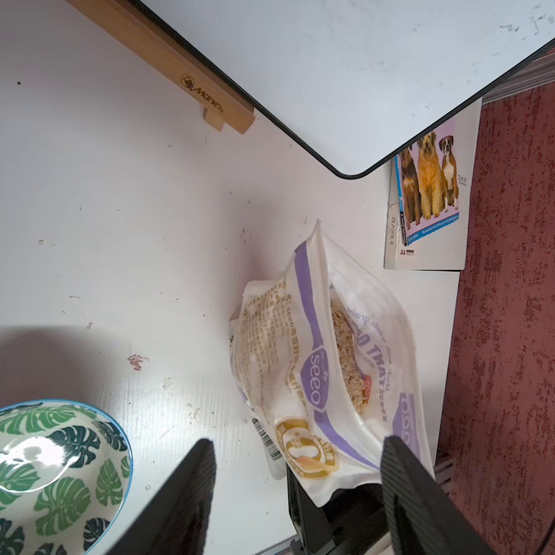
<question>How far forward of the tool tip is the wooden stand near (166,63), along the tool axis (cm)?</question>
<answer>~20.7 cm</answer>
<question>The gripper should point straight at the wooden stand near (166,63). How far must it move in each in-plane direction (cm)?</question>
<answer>9.7 cm left; 11.5 cm up</answer>
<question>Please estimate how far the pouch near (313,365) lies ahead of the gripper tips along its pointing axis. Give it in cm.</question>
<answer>~6.4 cm</answer>
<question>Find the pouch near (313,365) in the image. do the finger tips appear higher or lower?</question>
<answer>lower</answer>
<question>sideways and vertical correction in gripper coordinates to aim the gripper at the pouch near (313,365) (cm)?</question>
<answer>0.8 cm right; 2.5 cm down</answer>
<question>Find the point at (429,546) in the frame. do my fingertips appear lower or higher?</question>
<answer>higher</answer>
